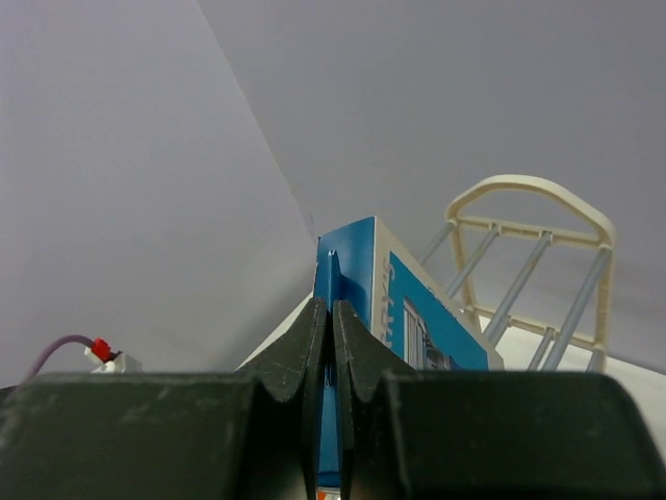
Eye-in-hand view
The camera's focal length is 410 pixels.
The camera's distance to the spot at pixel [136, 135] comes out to 726 mm.
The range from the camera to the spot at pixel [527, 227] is 463 mm.
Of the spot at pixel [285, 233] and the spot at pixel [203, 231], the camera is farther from the spot at pixel [285, 233].
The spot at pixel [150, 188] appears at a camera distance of 763 mm.
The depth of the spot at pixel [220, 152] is 849 mm.
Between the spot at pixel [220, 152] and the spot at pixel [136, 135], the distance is 169 mm.
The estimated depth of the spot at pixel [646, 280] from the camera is 556 mm.
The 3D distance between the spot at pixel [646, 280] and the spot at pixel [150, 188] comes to 814 mm.
